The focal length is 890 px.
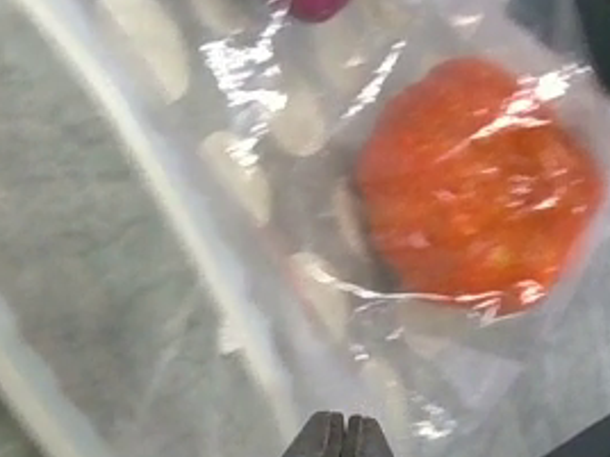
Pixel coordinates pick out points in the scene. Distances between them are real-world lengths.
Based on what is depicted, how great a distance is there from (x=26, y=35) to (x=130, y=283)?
0.187 feet

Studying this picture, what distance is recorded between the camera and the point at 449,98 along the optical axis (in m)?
0.280

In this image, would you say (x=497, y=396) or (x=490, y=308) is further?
(x=497, y=396)

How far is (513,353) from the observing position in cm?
36.3

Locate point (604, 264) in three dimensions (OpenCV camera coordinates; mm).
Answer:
(170, 20, 494)

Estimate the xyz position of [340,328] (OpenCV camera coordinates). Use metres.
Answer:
(0.011, 0.030, 0.267)

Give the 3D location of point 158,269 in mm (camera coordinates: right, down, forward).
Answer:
(-34, 10, 214)

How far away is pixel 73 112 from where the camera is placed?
20.6 cm

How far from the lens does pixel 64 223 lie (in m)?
0.195

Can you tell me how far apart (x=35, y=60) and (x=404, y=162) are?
0.373ft

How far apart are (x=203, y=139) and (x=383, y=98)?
0.335ft

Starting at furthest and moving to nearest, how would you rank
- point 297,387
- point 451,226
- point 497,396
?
1. point 497,396
2. point 451,226
3. point 297,387

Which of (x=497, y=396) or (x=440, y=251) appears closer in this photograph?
(x=440, y=251)

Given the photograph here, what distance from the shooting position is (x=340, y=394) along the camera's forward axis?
0.848 ft

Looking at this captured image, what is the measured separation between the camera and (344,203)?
284 mm

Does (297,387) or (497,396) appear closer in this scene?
(297,387)

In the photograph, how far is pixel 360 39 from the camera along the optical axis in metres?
0.321

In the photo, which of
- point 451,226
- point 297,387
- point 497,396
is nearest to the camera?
point 297,387

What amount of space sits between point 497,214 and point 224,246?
0.275ft

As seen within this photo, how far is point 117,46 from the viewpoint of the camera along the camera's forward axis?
22.3 centimetres

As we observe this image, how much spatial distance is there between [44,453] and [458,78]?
0.565 ft

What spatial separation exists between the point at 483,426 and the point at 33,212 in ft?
0.653

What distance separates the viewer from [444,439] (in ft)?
0.985
